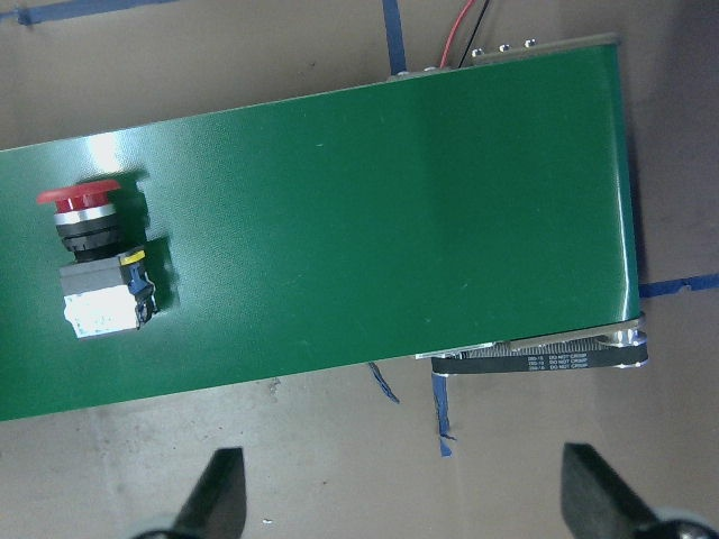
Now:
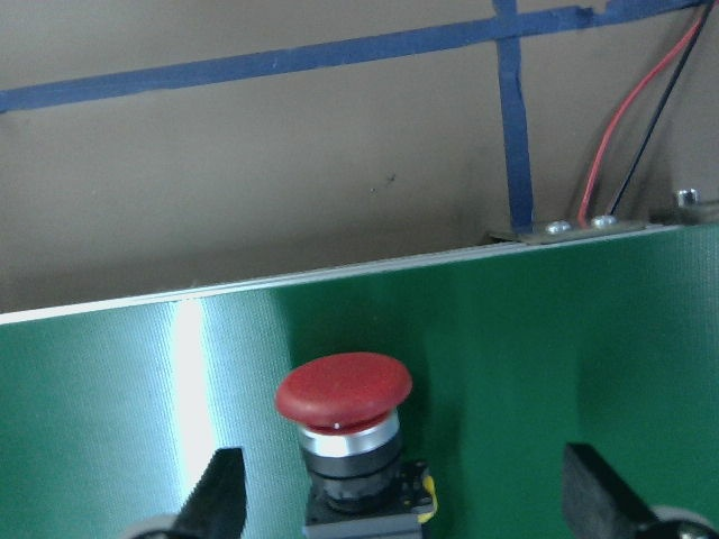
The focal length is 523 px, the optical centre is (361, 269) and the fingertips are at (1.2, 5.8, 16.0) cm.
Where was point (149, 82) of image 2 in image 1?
out of view
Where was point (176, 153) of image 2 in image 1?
[164, 48]
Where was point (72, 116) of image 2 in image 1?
[89, 24]
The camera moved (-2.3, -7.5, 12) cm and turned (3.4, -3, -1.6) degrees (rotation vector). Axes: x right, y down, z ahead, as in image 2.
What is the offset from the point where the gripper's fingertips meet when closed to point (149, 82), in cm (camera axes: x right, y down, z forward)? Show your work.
Same point in image 1: out of view, so can't triangulate
Estimated depth ≈ 23.3 cm
Right of the camera = (x - centre x) * depth / focal length = (149 - 361) * 23.3 / 523 = -9.4 cm
Down from the camera = (y - centre y) * depth / focal length = (82 - 269) * 23.3 / 523 = -8.3 cm
Offset = (right, down, depth) - fingertips = (-9.4, -8.3, 23.3) - (1.2, 5.8, 16.0) = (-10.6, -14.1, 7.3) cm
Between the fingers? no
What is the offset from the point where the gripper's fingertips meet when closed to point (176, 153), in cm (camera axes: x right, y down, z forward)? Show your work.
Same point in image 1: (164, 48)
Lens distortion: small
Without the rotation = (164, 48) rotated by (-3.4, 3, 1.6) degrees = (204, 82)
Parallax in y = 82 - 153 = -71 px
Pixels from centre = 82 - 269 = -187 px
Depth = (focal length * move down - pixels from centre * move ahead) / parallax = (523 * (-7.5) - (-187) * 12) / (-71) = (-3922.5 - (-2244)) / (-71) = -1678.5 / (-71) = 23.6 cm
Right of the camera = (x - centre x) * depth / focal length = (176 - 361) * 23.6 / 523 = -8.3 cm
Down from the camera = (y - centre y) * depth / focal length = (153 - 269) * 23.6 / 523 = -5.2 cm
Offset = (right, down, depth) - fingertips = (-8.3, -5.2, 23.6) - (1.2, 5.8, 16.0) = (-9.5, -11.0, 7.6) cm
Between the fingers? no
